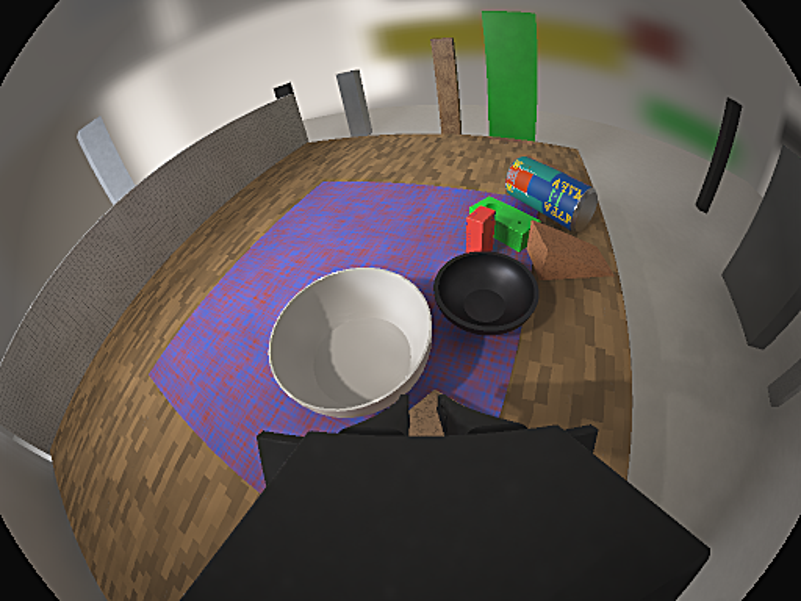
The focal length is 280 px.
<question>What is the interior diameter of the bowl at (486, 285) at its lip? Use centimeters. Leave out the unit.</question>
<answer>9</answer>
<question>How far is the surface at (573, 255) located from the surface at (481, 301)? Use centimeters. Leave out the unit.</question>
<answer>11</answer>
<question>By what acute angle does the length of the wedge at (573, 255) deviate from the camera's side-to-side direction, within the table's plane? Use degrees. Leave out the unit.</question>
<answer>2</answer>
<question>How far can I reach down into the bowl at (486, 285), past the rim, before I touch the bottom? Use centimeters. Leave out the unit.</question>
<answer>3</answer>
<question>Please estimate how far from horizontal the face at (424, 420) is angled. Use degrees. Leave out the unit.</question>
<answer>39</answer>
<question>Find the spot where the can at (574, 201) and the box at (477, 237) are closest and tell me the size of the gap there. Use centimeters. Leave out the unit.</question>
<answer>9</answer>
